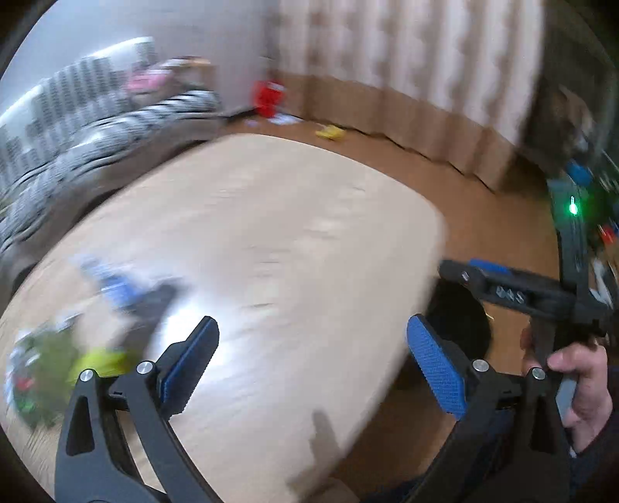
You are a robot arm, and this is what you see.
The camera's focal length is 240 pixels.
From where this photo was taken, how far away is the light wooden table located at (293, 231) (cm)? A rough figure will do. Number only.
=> 30
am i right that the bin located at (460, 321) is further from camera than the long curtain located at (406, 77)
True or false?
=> False
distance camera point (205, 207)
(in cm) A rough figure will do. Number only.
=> 32
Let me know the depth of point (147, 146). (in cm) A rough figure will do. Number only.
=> 63
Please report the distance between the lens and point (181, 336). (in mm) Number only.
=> 196
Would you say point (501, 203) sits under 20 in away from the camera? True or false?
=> False
